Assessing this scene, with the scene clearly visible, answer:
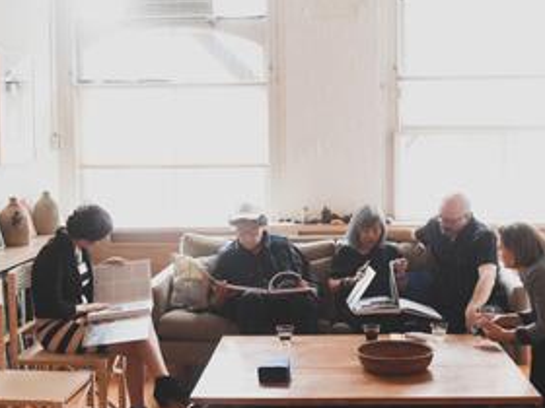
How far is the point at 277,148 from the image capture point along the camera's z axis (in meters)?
6.89

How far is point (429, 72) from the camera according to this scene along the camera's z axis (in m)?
6.88

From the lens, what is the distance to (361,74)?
6.79 meters

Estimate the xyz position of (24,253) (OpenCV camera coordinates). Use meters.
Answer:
(-1.56, 0.31, 5.31)

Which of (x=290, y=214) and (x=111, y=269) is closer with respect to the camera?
(x=111, y=269)

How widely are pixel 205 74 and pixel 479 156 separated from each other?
7.82 feet

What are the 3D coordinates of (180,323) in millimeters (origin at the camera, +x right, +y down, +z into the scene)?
(-591, 768, 5362)

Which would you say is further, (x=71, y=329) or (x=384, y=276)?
(x=384, y=276)

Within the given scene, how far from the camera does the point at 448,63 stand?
687 centimetres

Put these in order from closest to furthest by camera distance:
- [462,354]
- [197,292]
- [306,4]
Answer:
[462,354] → [197,292] → [306,4]

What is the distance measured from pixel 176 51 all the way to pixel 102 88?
70 centimetres

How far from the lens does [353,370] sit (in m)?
4.03

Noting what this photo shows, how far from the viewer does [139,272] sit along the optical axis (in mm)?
4927

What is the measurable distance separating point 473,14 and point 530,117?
0.97 metres

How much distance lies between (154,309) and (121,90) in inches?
91.3

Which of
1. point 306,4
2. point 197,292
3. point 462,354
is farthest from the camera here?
point 306,4

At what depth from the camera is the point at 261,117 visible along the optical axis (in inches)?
273

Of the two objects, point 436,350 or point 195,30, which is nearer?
point 436,350

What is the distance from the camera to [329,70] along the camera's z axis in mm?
6797

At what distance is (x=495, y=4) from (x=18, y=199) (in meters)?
4.07

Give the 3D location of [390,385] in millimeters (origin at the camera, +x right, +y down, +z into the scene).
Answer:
(535, 825, 3762)

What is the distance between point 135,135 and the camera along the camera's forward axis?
23.0 ft

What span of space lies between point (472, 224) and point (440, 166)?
5.13 feet
